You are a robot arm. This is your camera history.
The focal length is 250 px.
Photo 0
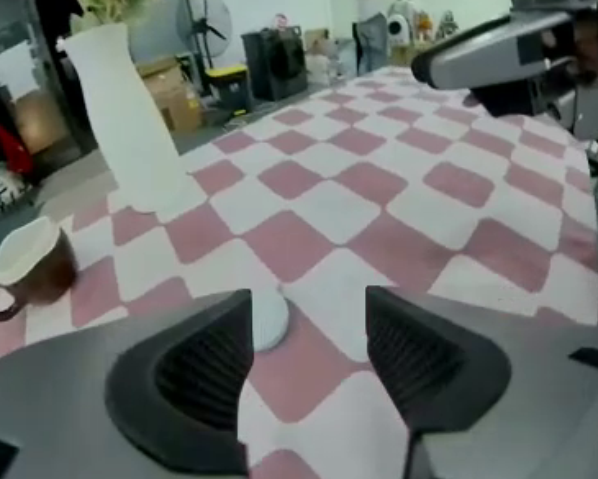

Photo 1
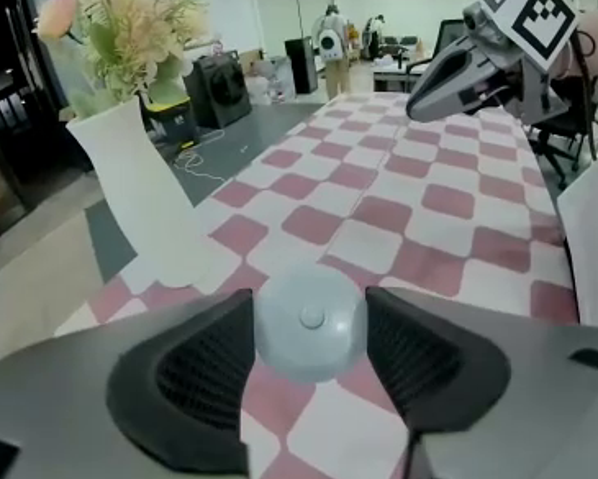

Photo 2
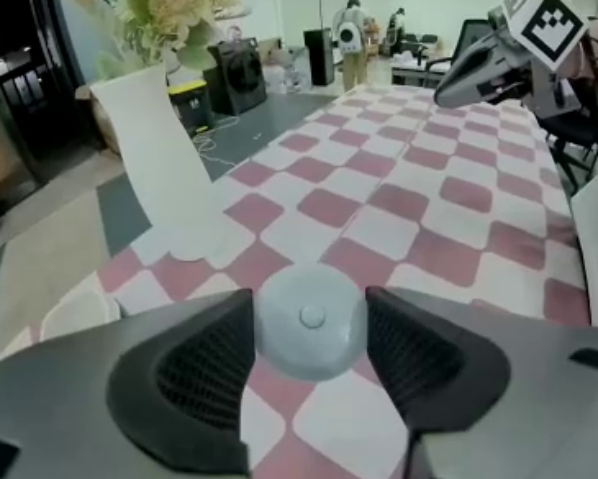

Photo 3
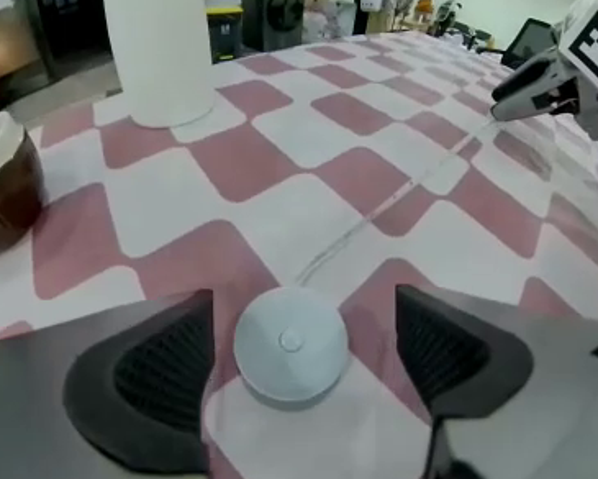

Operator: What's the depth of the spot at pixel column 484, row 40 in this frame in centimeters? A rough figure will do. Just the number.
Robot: 331
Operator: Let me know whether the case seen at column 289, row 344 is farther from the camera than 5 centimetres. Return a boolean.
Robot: true
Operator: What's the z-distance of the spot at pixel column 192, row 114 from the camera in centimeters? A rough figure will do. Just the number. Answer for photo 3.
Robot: 20
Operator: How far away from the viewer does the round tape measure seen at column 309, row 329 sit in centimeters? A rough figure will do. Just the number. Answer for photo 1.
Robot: 12
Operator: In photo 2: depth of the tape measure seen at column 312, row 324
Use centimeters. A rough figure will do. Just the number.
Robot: 12
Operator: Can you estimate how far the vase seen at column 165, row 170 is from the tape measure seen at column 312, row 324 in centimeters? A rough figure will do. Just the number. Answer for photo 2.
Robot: 22
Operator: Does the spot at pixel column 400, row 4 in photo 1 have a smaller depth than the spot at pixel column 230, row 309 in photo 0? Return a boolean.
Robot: false
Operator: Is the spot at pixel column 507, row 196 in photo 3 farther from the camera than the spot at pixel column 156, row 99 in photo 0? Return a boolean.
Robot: false
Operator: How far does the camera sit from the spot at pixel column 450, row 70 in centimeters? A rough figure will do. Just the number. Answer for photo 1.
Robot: 20
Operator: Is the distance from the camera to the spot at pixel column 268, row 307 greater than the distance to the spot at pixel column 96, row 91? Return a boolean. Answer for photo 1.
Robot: false
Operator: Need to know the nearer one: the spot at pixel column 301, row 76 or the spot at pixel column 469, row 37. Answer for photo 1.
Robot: spot at pixel column 469, row 37
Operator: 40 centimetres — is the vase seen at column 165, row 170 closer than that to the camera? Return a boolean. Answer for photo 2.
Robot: true
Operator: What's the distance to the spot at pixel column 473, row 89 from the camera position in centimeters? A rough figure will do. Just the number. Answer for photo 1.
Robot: 17
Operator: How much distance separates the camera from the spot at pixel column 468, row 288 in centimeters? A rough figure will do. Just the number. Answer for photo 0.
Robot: 19
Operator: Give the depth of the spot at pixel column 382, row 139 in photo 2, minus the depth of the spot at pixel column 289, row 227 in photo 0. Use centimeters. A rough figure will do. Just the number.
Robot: 21
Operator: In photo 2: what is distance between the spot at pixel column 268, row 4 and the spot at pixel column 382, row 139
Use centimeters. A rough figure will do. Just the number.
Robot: 415
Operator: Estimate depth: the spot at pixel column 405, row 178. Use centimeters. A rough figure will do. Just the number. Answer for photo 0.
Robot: 29
